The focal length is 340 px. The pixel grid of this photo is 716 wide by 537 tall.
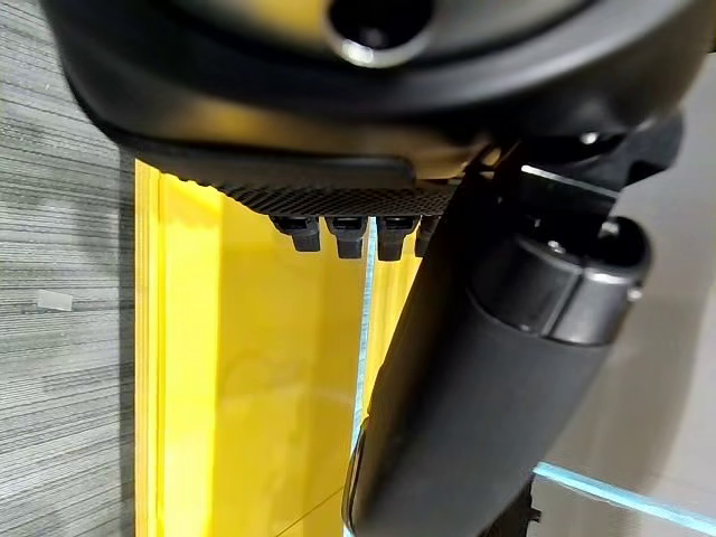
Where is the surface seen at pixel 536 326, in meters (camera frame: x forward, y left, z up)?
(0.064, -0.031, -0.008)

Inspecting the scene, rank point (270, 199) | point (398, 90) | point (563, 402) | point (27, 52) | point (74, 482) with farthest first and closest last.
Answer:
point (74, 482), point (27, 52), point (270, 199), point (563, 402), point (398, 90)

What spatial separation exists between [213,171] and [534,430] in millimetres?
88

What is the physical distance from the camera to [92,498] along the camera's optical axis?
0.607 metres

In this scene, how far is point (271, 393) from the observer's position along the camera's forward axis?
25.43 inches

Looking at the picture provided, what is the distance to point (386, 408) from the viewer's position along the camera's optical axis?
3.64 inches

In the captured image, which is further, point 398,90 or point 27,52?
point 27,52

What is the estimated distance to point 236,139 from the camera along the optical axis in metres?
0.060

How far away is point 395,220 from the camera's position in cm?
13.4

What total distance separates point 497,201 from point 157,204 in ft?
1.615

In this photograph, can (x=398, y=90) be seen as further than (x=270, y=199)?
No

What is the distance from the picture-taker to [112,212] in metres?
0.566

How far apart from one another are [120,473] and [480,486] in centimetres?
81.2

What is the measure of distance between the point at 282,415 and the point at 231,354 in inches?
7.93

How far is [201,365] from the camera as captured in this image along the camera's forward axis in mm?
518

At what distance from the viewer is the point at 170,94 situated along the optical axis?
0.052 m

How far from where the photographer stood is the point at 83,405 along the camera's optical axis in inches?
22.68

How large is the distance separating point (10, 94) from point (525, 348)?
700mm

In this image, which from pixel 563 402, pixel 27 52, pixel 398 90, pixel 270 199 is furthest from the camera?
pixel 27 52

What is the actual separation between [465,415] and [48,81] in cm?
70.6

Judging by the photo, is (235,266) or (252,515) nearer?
(235,266)

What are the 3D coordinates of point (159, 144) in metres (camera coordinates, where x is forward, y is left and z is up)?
(0.061, 0.039, 0.025)

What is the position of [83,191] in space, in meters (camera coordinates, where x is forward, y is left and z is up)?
(0.530, 0.456, 0.145)
